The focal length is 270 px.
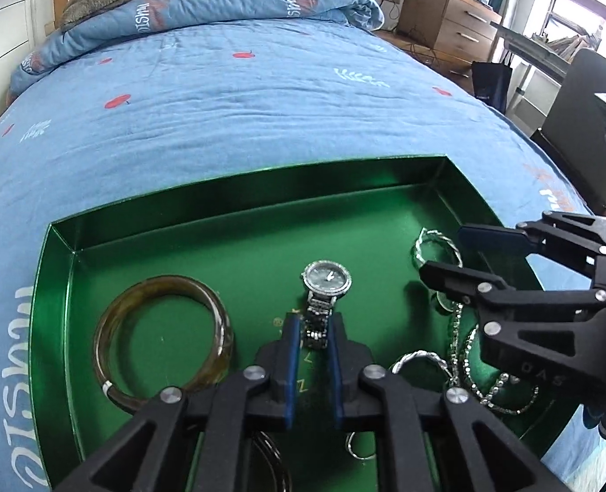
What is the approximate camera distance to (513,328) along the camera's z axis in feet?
0.26

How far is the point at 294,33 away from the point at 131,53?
1.473 feet

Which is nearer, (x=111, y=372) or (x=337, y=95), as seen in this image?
(x=111, y=372)

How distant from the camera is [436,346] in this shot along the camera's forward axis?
0.14 meters

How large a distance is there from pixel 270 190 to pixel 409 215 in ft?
0.34

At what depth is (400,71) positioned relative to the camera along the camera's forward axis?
465 mm

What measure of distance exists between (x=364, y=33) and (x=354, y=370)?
1105 mm

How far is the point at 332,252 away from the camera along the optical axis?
164 mm

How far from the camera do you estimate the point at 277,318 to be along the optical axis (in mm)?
138

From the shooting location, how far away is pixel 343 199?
189mm

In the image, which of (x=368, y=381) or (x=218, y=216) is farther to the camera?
(x=218, y=216)

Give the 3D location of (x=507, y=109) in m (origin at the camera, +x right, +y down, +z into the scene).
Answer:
(1.316, -0.894, 1.234)

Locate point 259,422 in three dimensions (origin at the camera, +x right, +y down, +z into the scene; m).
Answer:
(-0.013, 0.049, 0.063)

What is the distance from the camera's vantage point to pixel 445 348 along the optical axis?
0.13 metres

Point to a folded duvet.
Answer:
(211, 7)

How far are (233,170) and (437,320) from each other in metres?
0.18

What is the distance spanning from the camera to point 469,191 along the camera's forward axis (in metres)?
0.18

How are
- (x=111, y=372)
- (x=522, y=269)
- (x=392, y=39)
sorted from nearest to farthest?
(x=111, y=372), (x=522, y=269), (x=392, y=39)
